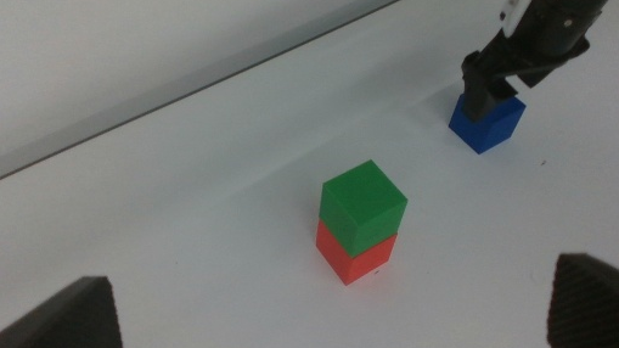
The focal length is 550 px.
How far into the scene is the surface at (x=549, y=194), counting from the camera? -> ~58 centimetres.
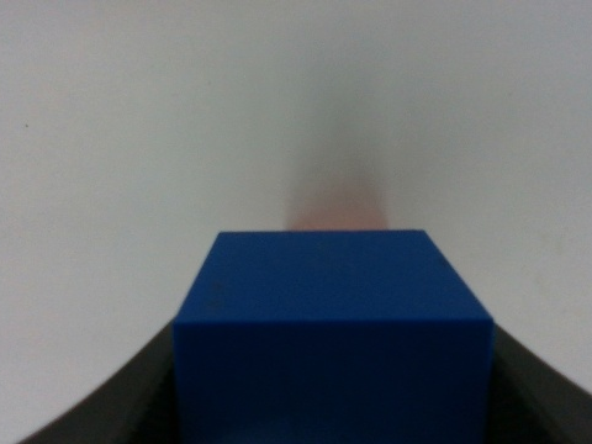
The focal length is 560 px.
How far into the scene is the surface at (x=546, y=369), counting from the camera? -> ~9 centimetres.
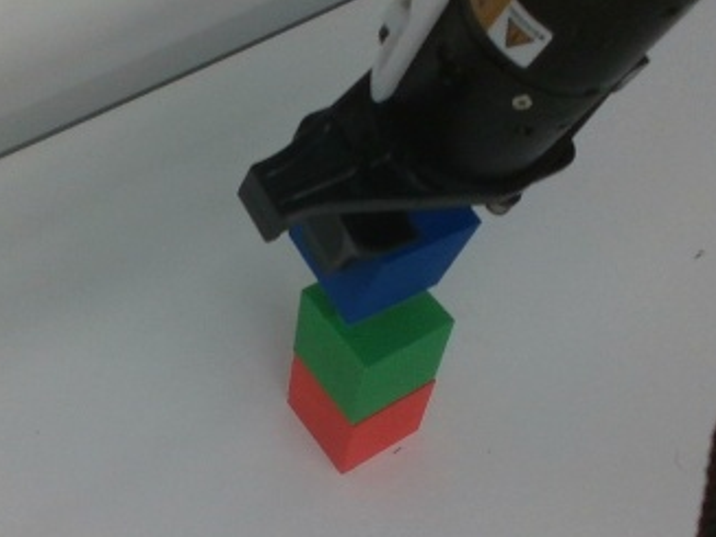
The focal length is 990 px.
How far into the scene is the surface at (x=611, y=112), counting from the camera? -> ~69 centimetres.
